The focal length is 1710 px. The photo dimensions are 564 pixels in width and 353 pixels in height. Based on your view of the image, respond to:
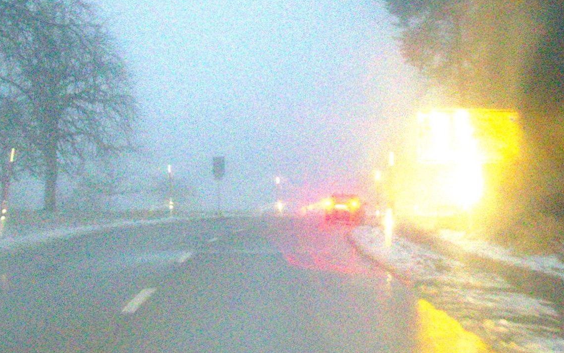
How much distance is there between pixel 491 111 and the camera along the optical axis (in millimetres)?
54497

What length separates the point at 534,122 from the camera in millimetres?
54349

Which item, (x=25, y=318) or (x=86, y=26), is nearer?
(x=25, y=318)

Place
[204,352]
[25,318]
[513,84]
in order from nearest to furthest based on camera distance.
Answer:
[204,352]
[25,318]
[513,84]

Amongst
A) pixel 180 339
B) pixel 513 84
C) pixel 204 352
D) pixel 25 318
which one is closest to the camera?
pixel 204 352

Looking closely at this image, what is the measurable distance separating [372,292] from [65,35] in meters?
12.7

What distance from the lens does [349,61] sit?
54811 mm

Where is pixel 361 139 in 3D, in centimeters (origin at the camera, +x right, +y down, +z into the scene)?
(255, -116, 5482)

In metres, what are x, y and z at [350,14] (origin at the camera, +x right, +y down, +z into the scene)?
(2.19, -5.14, 54.67)

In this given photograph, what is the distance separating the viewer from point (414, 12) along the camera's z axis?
54.6m

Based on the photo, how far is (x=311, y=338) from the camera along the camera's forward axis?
1637 centimetres

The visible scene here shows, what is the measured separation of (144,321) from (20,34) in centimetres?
3653

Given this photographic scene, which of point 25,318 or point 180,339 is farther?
point 25,318

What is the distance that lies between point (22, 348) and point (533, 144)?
133 feet

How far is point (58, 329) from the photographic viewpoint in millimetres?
17175

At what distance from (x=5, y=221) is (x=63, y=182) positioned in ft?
5.23

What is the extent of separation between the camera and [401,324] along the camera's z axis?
54653mm

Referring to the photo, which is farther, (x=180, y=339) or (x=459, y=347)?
(x=459, y=347)

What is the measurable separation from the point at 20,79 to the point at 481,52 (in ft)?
50.0

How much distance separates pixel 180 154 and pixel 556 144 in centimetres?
2207

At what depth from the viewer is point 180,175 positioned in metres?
72.0

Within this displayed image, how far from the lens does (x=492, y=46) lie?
2142 inches

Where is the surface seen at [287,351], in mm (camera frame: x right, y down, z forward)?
(53, 1548, 15219)
